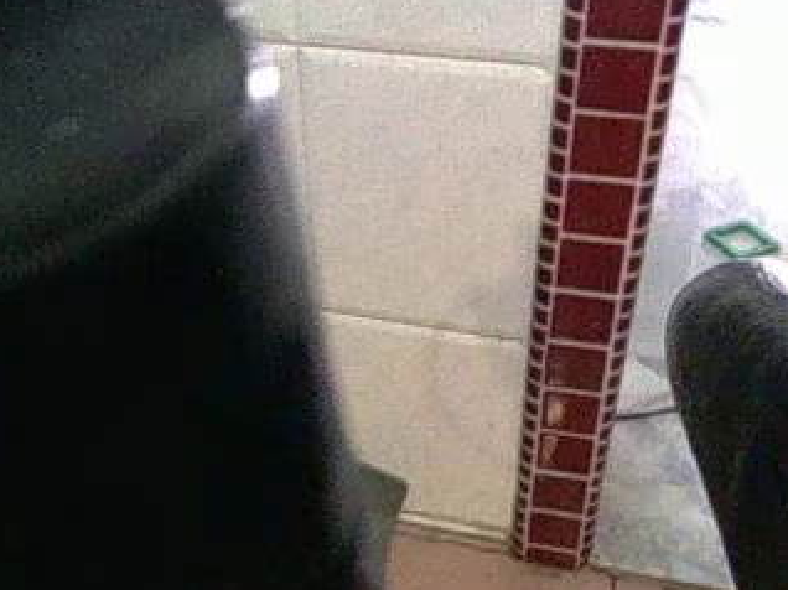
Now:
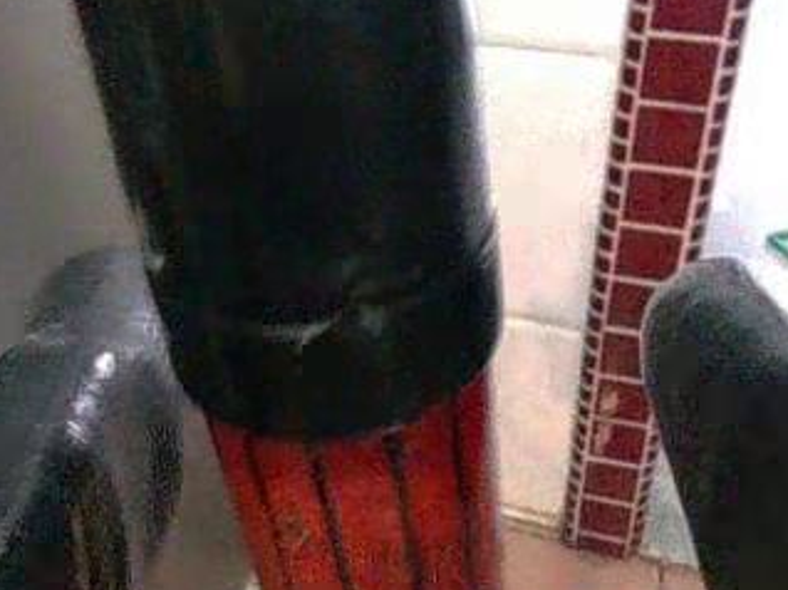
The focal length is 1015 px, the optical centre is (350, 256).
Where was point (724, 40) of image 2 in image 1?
[661, 47]
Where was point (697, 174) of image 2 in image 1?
[637, 183]
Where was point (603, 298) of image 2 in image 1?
[546, 311]
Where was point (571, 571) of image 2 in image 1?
[522, 585]
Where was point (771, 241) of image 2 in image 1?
[709, 238]
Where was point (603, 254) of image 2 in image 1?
[544, 265]
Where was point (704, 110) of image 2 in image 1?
[643, 118]
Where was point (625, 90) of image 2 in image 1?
[561, 98]
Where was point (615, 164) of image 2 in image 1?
[554, 174]
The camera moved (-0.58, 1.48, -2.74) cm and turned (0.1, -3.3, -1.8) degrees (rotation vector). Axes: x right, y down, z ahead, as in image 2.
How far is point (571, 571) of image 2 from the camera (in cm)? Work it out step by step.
Same point in image 1: (522, 585)
Lens distortion: small
Without the rotation = (522, 585) rotated by (-0.1, 3.3, 1.8) degrees = (572, 597)
Parallax in y = 597 - 571 = 26 px
Pixels from centre = 597 - 256 = 341 px
Depth = (focal length * move down - pixels from centre * move ahead) / parallax = (1015 * 1.48 - 341 * (-2.74)) / 26 = (1502.2 - (-934.34)) / 26 = 2436.54 / 26 = 93.7 cm
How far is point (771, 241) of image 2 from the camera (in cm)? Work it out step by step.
Same point in image 1: (709, 238)
Lens distortion: small
Without the rotation = (709, 238) rotated by (-0.1, 3.3, 1.8) degrees = (777, 252)
Parallax in y = 252 - 241 = 11 px
Pixels from centre = 252 - 256 = -4 px
Depth = (focal length * move down - pixels from centre * move ahead) / parallax = (1015 * 1.48 - (-4) * (-2.74)) / 11 = (1502.2 - 10.96) / 11 = 1491.24 / 11 = 135.6 cm
